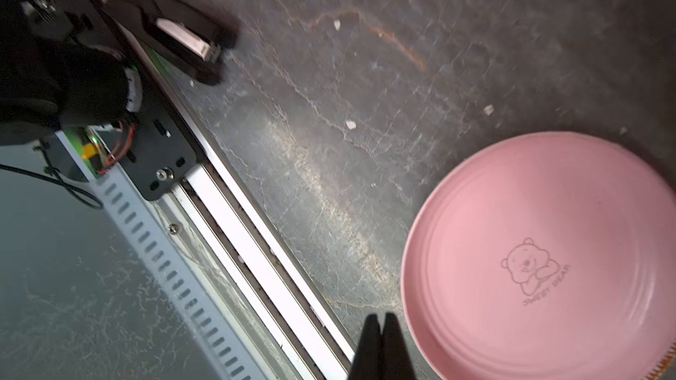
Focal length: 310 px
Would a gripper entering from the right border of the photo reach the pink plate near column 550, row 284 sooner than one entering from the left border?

Yes.

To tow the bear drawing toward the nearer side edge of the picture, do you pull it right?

Yes.

